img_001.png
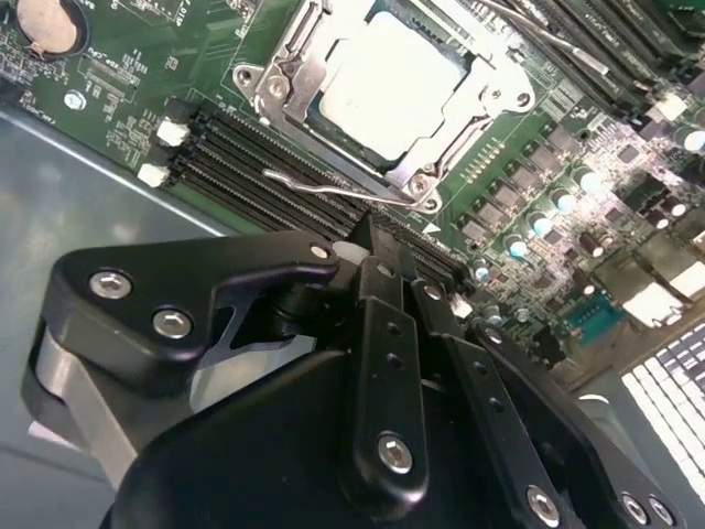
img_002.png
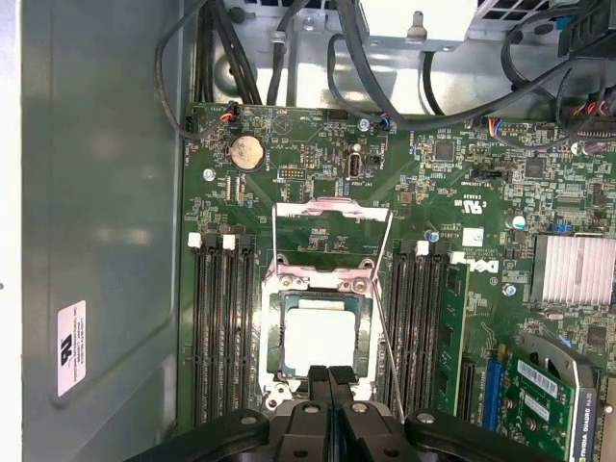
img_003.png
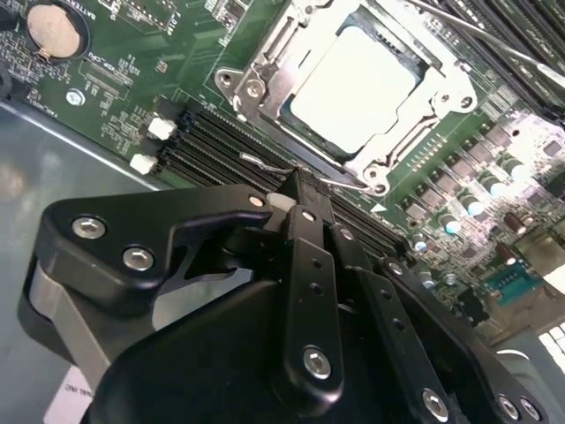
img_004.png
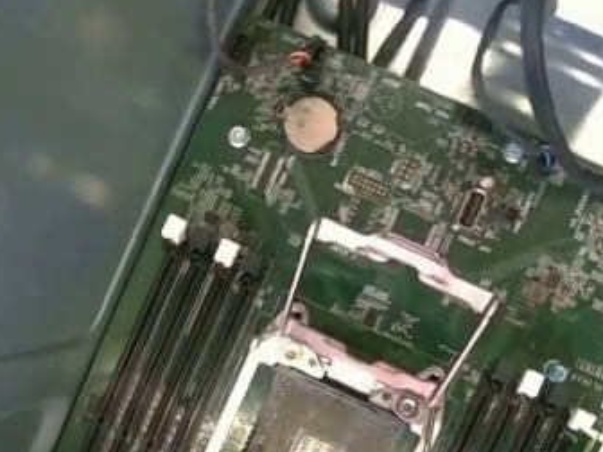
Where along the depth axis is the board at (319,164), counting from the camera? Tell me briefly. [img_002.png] 243 mm.
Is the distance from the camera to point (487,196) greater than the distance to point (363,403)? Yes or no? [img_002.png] yes
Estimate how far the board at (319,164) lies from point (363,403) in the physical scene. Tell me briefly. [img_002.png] About 158 mm, straight-line.
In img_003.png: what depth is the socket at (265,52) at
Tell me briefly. Somewhere near 145 mm.
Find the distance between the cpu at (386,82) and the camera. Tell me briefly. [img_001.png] The cpu at (386,82) sits about 164 mm away.
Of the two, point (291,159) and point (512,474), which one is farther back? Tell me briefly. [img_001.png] Point (291,159) lies farther out.
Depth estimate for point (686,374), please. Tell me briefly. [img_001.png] Around 184 mm.
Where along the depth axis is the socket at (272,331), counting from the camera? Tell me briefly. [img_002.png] About 247 mm.
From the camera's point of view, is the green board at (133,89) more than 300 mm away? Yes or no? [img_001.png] no
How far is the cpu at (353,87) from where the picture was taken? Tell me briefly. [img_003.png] It's about 150 mm away.
